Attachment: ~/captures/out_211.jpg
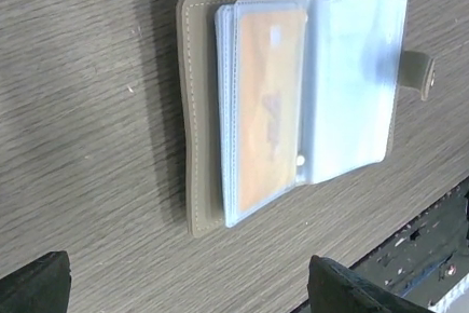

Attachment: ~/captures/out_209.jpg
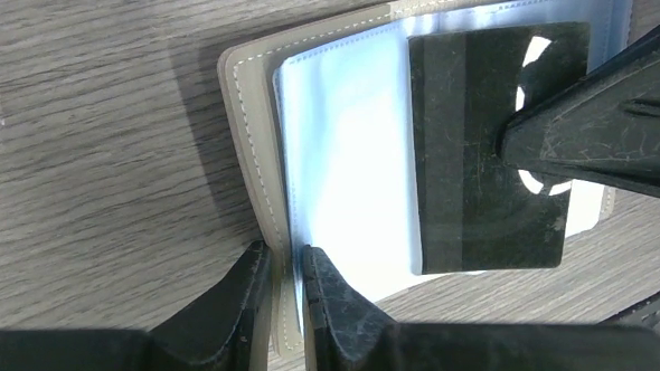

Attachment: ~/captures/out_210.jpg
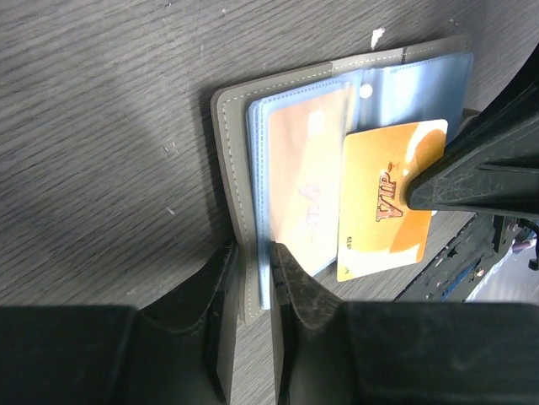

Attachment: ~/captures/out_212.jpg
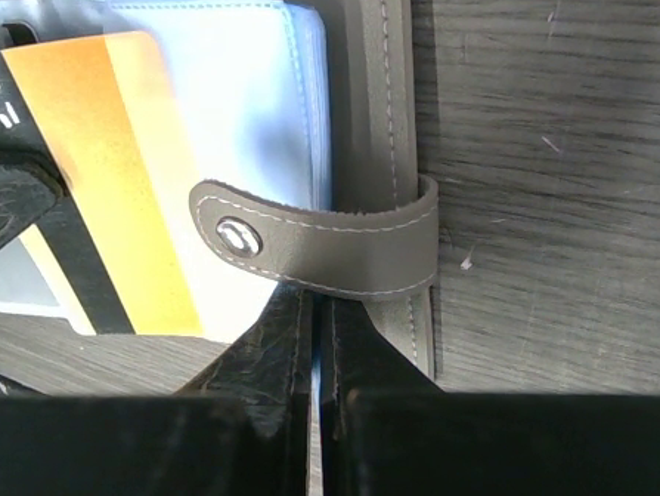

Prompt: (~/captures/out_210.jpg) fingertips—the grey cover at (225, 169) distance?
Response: Distance is 38mm.

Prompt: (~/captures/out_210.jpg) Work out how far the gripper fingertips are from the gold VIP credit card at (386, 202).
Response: My estimate: 80mm.

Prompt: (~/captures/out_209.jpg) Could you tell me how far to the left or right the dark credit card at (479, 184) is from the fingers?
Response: It's 68mm to the right.

